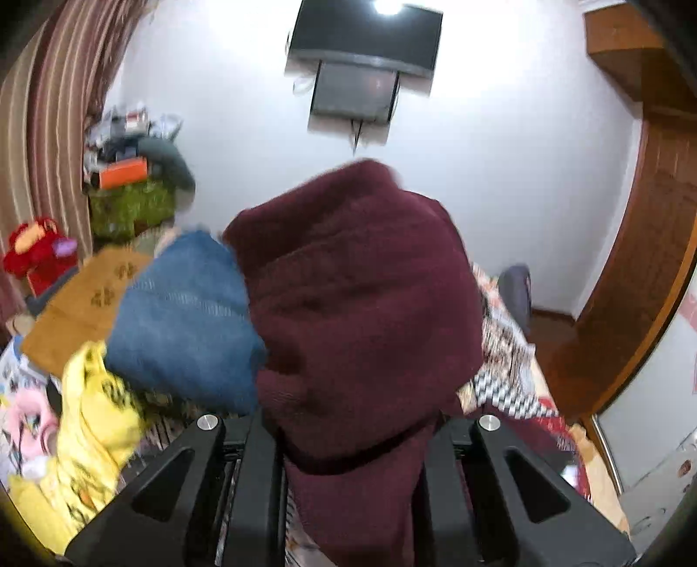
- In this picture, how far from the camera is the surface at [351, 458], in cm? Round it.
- Approximately 6 centimetres.
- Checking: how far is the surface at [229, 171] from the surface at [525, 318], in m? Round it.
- Approximately 1.89 metres.
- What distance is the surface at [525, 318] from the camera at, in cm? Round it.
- Approximately 132 centimetres.
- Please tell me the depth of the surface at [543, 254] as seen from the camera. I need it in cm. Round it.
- Approximately 145 centimetres.
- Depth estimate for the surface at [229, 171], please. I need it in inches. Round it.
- Approximately 51 inches.
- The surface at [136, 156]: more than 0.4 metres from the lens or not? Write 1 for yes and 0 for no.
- 1
